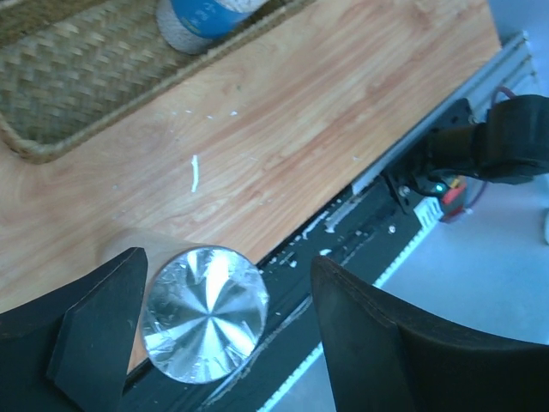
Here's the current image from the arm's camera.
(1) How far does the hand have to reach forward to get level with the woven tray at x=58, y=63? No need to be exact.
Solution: About 0.19 m.
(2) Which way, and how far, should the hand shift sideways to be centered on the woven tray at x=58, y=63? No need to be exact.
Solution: Left: 0.13 m.
